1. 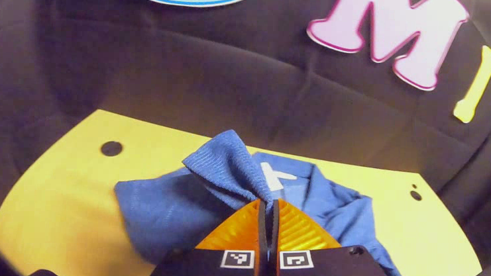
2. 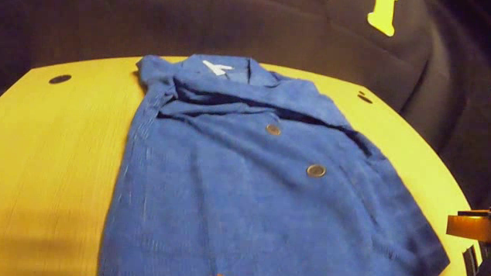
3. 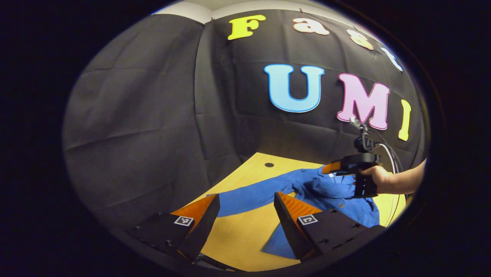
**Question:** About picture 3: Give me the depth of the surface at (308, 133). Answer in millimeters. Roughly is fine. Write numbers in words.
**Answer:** Six hundred three millimetres.

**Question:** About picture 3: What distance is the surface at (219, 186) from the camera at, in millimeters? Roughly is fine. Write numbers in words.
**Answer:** Four hundred six millimetres.

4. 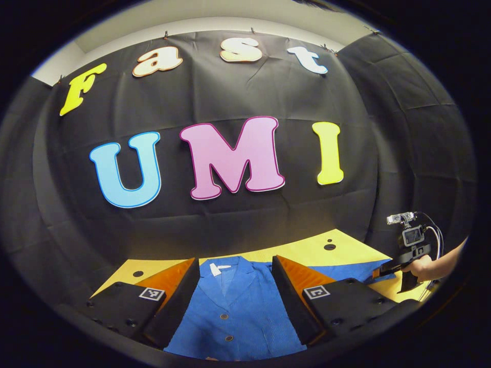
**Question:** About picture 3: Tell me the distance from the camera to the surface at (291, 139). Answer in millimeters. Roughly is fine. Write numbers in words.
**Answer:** Six hundred sixty-one millimetres.

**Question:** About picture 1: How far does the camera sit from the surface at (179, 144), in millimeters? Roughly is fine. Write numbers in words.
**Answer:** Four hundred sixty millimetres.

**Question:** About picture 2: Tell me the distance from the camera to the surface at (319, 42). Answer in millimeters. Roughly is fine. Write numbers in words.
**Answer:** Six hundred seven millimetres.

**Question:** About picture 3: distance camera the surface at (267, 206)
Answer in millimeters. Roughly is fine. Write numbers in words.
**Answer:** Three hundred seventeen millimetres.

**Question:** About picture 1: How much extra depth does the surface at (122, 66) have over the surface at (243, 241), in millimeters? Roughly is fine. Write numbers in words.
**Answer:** Two hundred fifty-seven millimetres.

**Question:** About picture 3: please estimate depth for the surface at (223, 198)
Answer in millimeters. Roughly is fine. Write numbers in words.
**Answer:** Three hundred forty-three millimetres.

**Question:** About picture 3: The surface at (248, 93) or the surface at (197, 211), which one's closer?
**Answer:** The surface at (197, 211).

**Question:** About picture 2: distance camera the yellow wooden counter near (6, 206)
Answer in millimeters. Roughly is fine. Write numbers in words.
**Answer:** One hundred fifty-two millimetres.

